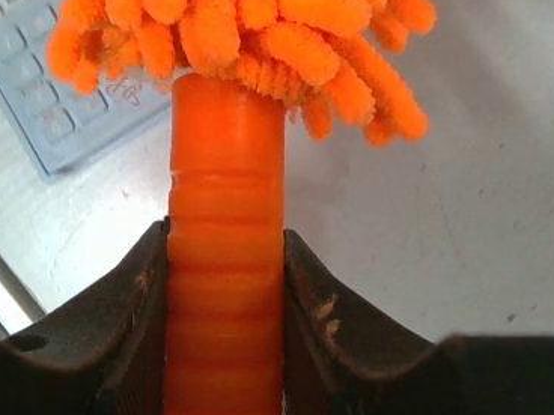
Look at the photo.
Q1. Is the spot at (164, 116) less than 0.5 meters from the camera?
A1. Yes

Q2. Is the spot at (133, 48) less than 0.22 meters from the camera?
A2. Yes

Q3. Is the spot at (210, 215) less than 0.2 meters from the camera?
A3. Yes

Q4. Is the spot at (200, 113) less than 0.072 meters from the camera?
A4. No

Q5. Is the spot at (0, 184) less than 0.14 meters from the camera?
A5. No

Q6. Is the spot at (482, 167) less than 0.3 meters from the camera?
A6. Yes

